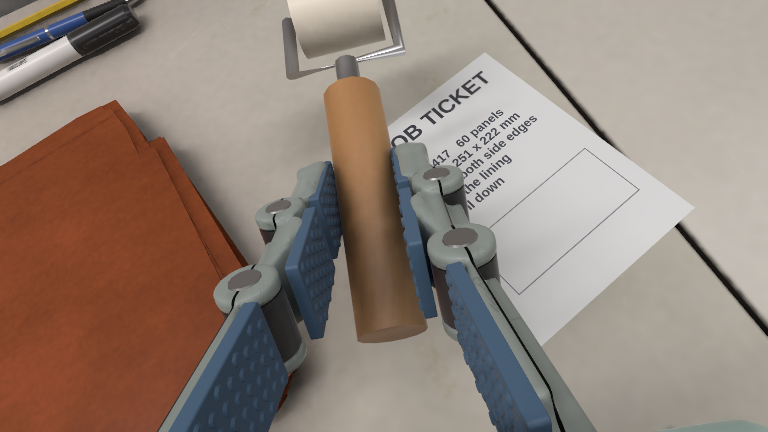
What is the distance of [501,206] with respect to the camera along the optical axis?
0.256 metres

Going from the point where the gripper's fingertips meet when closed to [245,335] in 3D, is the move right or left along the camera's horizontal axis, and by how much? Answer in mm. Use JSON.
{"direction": "left", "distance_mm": 23}

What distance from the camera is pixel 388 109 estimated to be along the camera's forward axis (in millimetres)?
297

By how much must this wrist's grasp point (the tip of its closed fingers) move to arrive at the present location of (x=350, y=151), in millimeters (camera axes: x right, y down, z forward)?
(-6, -20, 7)

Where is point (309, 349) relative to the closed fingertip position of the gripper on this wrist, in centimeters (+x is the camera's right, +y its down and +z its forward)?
(-3.1, 7.1, 7.2)

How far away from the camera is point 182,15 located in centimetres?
36.8

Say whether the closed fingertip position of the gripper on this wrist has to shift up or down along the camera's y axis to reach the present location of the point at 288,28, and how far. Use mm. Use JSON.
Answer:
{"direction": "up", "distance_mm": 82}

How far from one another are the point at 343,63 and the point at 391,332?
11.4 centimetres

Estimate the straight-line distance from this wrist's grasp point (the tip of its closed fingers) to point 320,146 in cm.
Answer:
13.3

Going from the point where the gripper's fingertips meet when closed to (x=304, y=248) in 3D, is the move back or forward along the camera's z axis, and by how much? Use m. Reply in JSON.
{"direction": "back", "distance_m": 0.043}

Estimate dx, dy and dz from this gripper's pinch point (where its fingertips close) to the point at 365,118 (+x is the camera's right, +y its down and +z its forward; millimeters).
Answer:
(-1, -33, 13)

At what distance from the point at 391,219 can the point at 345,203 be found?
18mm

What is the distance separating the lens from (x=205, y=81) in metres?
0.334

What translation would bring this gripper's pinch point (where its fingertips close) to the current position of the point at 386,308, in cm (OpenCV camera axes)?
(0.7, 3.3, -1.8)

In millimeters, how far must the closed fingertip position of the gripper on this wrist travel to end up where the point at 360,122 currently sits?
34

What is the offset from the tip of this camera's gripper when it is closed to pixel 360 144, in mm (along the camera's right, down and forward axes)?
(-3, -22, 8)

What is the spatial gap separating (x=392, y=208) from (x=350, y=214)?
0.049 feet

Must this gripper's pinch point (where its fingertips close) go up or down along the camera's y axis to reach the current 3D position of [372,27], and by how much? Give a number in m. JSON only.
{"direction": "up", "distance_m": 0.080}

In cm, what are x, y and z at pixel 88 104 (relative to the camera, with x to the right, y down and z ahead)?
(-21.1, -8.0, 34.5)

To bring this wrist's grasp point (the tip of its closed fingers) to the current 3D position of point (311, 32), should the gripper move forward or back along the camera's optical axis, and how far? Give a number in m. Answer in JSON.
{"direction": "forward", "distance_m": 0.043}
